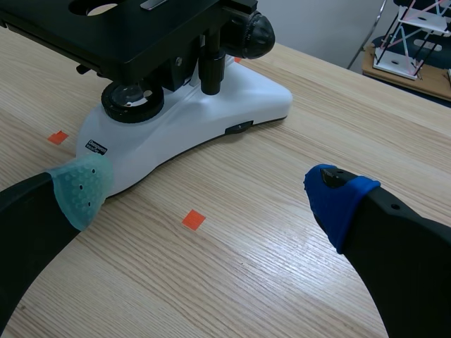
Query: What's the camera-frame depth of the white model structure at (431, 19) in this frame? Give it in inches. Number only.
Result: 36.3
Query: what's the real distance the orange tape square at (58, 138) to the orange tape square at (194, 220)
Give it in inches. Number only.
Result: 8.4
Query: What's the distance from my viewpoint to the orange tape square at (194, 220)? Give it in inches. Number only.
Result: 12.1
